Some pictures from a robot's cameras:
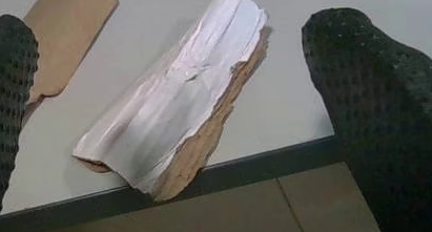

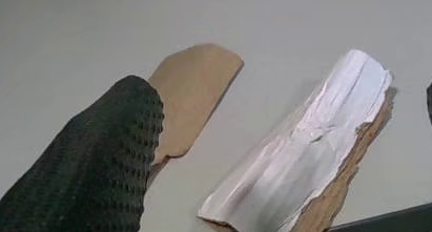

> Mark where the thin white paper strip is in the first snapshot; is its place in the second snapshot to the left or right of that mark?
right
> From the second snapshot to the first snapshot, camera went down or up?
down
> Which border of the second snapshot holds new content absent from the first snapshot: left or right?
left
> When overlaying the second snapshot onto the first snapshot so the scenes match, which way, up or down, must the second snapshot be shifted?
up
